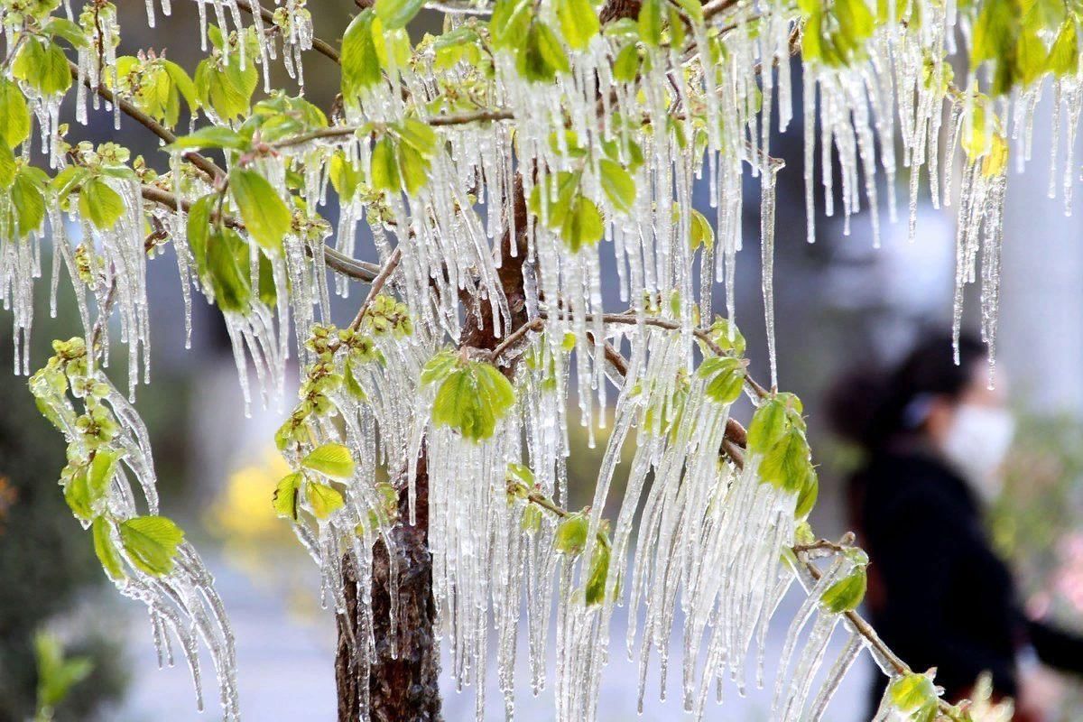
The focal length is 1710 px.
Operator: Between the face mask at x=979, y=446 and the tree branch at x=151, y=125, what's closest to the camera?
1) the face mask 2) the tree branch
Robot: 2)
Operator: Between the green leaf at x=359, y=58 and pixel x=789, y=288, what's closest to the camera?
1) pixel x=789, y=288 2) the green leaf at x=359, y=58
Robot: 2)
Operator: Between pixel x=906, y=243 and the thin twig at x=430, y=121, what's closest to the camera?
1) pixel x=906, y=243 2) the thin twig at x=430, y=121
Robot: 2)
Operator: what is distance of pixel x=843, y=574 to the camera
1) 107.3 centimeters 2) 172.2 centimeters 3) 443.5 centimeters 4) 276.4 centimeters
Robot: 1)
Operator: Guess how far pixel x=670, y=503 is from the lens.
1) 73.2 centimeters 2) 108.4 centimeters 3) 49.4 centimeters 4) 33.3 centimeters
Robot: 2)
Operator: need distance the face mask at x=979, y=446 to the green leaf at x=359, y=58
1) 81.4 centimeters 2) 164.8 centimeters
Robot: 2)
